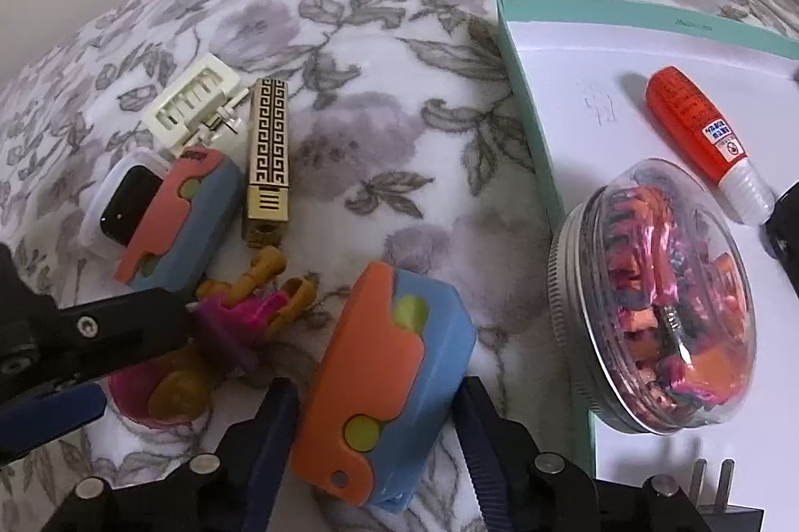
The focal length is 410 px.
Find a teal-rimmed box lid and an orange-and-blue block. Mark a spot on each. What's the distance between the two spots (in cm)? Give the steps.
Teal-rimmed box lid: at (522, 95), depth ~ 13.1 cm
Orange-and-blue block: at (385, 384), depth ~ 11.0 cm
Difference across the image ~ 11.0 cm
Depth difference = 13.1 - 11.0 = 2.1 cm
Total distance = sqrt(difference across the image**2 + depth difference**2) = sqrt(11.0**2 + 2.1**2) = 11.2 cm
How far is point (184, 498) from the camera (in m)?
0.065
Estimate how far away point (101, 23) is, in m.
0.337
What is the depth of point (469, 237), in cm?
14.1
